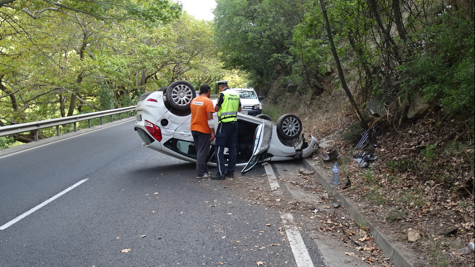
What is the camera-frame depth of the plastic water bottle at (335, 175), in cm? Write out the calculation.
Opposite edges: (335, 163), (335, 184)
Actual size across the view ≈ 40.3 cm
Size in the image = 184 - 163 = 21 px
Focal length ≈ 370 px
Depth = focal length * actual size / size in the image = 370 * 40.3 / 21 = 710.0 cm
